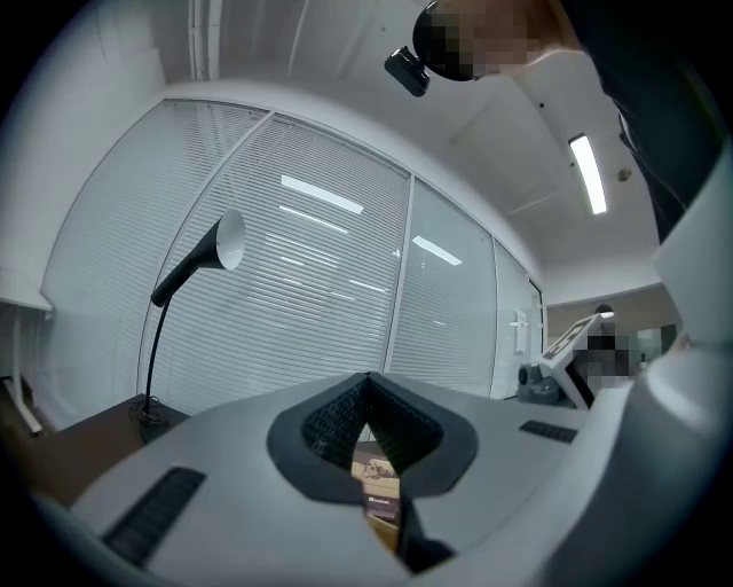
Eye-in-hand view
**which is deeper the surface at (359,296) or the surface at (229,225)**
the surface at (359,296)

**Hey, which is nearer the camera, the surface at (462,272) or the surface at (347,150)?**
the surface at (347,150)

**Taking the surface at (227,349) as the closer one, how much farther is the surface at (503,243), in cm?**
about 104.7 centimetres

